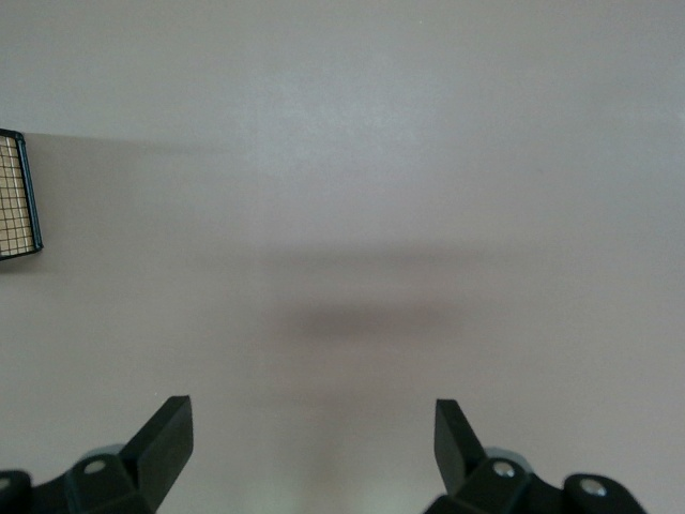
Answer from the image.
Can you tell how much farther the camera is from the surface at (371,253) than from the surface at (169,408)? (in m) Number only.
0.424

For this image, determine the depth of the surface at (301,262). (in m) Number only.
0.564

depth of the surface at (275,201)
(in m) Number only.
0.549

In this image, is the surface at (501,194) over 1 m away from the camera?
No

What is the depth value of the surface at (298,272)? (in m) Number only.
0.567

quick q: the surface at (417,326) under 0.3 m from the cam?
No

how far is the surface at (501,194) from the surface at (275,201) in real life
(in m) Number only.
0.298

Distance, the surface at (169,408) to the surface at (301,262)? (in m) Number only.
0.429

